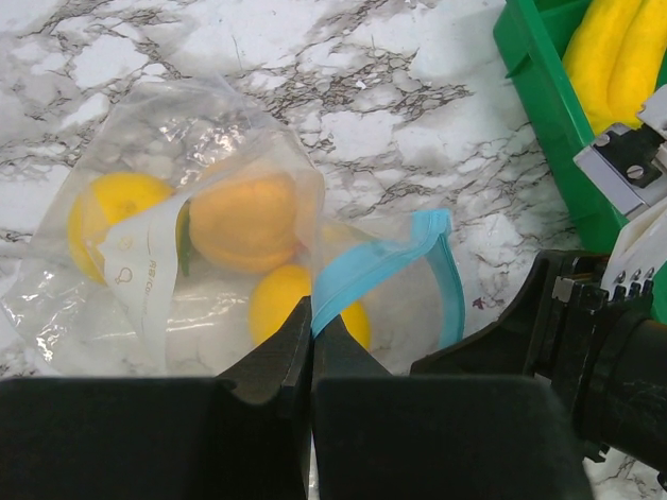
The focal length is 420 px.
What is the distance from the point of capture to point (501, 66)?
34.2 cm

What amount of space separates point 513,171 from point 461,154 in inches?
1.74

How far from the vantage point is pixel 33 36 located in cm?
33.0

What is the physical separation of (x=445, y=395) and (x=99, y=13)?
0.41 meters

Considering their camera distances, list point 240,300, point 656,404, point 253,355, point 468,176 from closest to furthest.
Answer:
point 253,355 < point 656,404 < point 240,300 < point 468,176

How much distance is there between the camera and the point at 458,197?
1.071 ft

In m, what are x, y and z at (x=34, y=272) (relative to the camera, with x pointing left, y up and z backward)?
(0.222, -0.017, -0.307)

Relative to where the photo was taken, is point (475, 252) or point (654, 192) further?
point (475, 252)

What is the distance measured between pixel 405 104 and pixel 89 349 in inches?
11.99

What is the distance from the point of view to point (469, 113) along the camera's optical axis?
33.6 cm

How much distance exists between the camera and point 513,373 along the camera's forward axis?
0.672 feet

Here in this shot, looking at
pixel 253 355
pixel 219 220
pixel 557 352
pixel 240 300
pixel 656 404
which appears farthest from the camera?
pixel 240 300

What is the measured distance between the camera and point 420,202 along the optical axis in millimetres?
325

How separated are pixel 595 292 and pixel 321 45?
28.0 cm

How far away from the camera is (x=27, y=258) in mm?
309

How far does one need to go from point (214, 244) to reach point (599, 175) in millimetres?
211

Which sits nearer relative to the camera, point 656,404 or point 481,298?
point 656,404

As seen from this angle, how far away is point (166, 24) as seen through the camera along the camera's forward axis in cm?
33.5

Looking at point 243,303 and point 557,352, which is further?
point 243,303

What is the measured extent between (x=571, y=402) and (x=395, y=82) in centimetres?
26.7

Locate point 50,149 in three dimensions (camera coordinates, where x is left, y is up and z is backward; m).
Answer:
(0.218, 0.078, -0.319)

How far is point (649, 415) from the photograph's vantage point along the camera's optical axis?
14.7 centimetres

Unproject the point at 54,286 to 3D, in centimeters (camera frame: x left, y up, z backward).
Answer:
(20.7, -2.7, -30.7)
